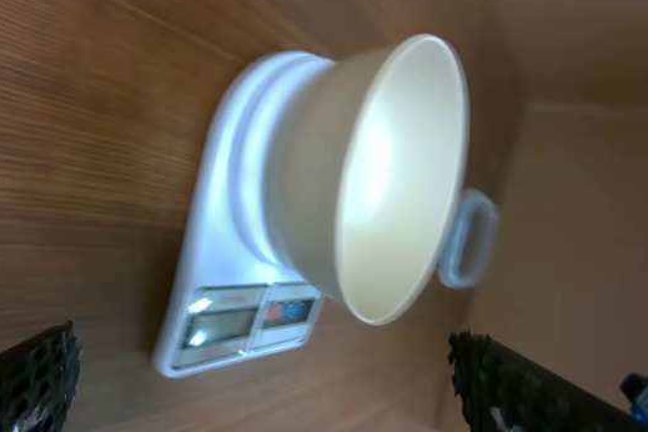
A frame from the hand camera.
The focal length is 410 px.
Left or right: where is the scale at pixel (245, 305) relative to the jaws?
From what I can see, left.
What's the approach-axis offset to the scale at pixel (245, 305) from the fingertips?
Roughly 14.6 cm ahead of the tips.
